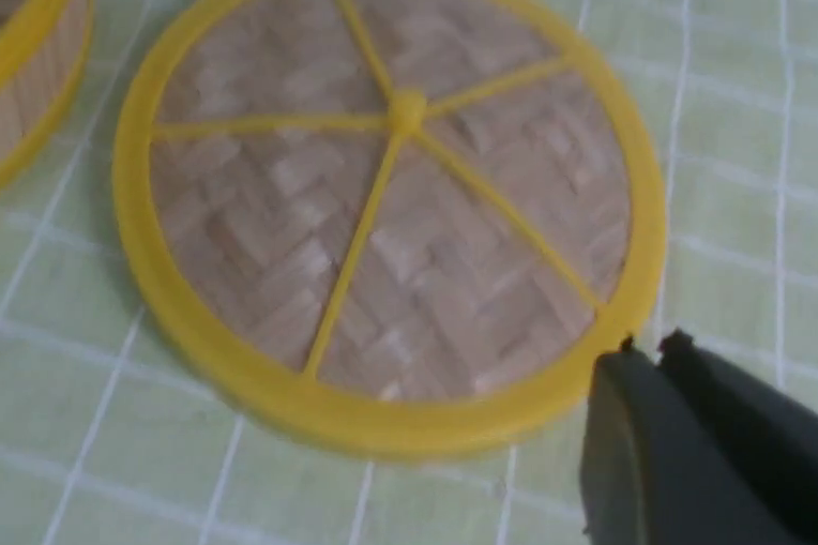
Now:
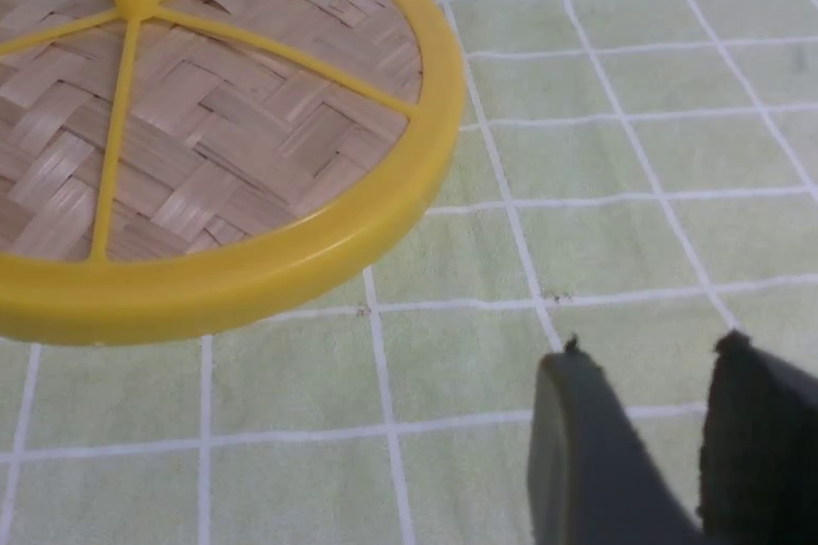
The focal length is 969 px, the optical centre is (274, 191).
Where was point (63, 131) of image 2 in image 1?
[311, 236]
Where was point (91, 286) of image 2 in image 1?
[300, 396]
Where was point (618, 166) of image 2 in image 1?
hidden
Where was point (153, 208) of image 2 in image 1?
[364, 342]
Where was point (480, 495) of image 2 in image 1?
out of view
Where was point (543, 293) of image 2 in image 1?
hidden
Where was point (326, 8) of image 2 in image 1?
[564, 165]
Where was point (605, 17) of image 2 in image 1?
[810, 233]
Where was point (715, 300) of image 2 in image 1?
out of view
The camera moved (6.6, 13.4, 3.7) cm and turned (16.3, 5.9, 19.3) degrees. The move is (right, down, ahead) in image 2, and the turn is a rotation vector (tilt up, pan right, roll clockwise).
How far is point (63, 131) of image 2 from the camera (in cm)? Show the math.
Match in image 1: (311, 236)
Lens distortion: small
Without the rotation = (311, 236) rotated by (-16.3, -5.9, -19.3) degrees = (273, 520)
Disparity in y = 520 − 131 = 389 px
Pixels from centre = 520 − 191 = 329 px
Depth = (focal length × move down − pixels from centre × move ahead) / disparity = (969 × 13.4 − 329 × 3.7) / 389 = (12984.6 − 1217.3) / 389 = 11767.3 / 389 = 30.3 cm
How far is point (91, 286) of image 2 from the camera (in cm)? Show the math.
Match in image 1: (300, 396)
Lens distortion: small
Without the rotation = (300, 396) rotated by (-16.3, -5.9, -19.3) degrees = (322, 700)
Disparity in y = 700 − 286 = 414 px
Pixels from centre = 700 − 191 = 509 px
Depth = (focal length × move down − pixels from centre × move ahead) / disparity = (969 × 13.4 − 509 × 3.7) / 414 = (12984.6 − 1883.3) / 414 = 11101.3 / 414 = 26.8 cm
